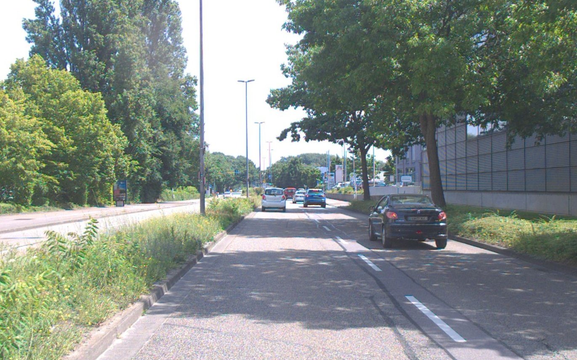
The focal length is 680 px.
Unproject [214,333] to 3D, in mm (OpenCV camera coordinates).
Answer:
(-809, 1602, 7389)

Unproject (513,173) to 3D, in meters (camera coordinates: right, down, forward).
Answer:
(12.62, -0.34, 38.39)

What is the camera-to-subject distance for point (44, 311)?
18.2 feet

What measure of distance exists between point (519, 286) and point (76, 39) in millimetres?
70565

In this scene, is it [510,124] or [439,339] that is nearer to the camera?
[439,339]

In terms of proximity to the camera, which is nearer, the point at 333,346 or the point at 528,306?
the point at 333,346

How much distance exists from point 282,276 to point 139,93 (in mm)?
61365

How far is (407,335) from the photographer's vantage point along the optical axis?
7.50 metres

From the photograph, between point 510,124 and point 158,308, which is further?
point 510,124

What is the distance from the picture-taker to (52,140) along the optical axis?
4747 cm

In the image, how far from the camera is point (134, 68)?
70.4 metres

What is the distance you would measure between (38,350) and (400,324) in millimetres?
4476

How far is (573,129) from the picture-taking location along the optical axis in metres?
26.0

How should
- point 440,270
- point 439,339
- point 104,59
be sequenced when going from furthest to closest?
point 104,59 → point 440,270 → point 439,339

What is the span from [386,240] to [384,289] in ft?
21.6

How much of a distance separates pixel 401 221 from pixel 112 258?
9546 mm

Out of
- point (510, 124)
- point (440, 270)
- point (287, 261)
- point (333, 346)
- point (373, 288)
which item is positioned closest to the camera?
point (333, 346)

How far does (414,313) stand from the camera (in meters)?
8.99

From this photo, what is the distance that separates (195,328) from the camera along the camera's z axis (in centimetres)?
763

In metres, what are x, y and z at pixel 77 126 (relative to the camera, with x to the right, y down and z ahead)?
(-15.22, -3.70, 48.71)

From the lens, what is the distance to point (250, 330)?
766cm

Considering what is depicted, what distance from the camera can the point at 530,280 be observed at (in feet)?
40.6

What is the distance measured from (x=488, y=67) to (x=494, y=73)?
139 inches
